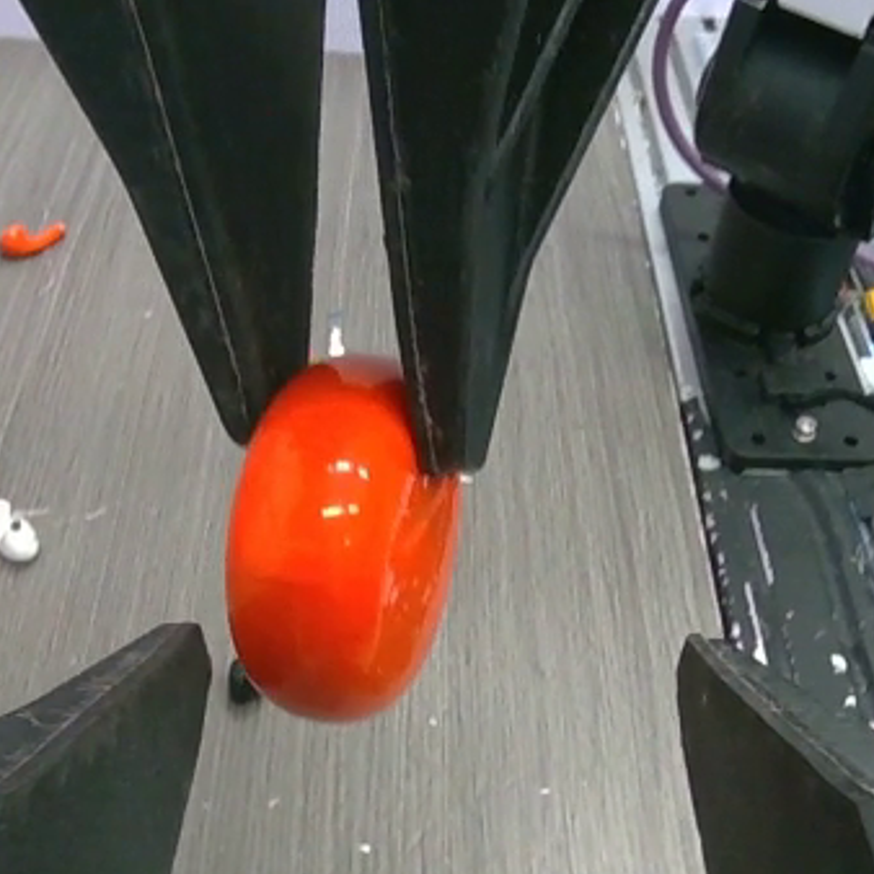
Relative to the jaws, the side-to-side position of the white earbud at column 14, row 531 is 161 mm left.
The forward offset of the white earbud at column 14, row 531 from the gripper's fingertips along the gripper's pointing direction is 156 mm.
